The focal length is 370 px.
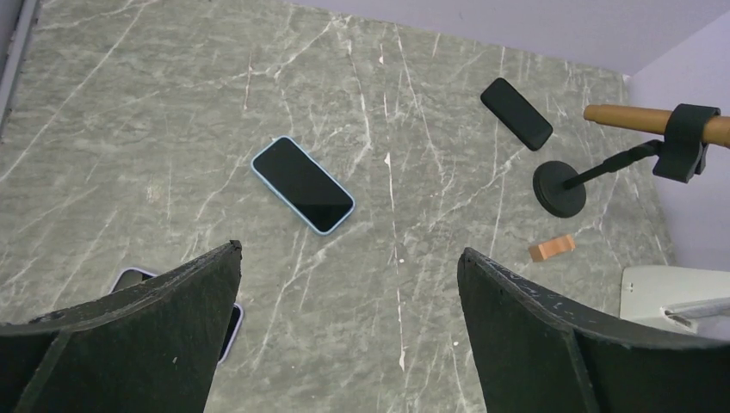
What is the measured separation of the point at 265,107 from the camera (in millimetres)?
565

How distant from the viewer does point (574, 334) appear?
67 millimetres

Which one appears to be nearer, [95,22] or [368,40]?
[95,22]

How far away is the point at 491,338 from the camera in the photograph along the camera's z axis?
0.108m

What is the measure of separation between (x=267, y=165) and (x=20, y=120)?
30.6 centimetres

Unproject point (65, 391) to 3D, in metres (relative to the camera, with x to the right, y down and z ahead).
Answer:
(-0.052, 0.032, 0.064)

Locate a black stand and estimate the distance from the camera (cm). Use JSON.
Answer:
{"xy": [559, 189], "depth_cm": 67.0}

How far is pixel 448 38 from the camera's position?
723 millimetres

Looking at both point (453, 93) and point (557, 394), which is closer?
point (557, 394)

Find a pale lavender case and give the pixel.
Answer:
(131, 279)

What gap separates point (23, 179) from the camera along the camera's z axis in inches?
17.45

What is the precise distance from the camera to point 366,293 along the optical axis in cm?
52.3

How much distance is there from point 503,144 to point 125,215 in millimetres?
611

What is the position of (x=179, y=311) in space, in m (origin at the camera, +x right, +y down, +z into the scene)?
(-0.050, 0.028, 0.100)

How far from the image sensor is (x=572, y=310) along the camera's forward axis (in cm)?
8.5

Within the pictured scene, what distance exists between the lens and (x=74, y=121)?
0.479 m

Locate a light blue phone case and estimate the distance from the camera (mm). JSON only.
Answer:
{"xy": [303, 185], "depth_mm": 532}

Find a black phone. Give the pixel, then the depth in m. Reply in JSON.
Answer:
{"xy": [516, 113], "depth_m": 0.701}

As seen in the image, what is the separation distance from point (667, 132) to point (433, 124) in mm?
328

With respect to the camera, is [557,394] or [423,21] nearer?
[557,394]

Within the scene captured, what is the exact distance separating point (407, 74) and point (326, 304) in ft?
1.396
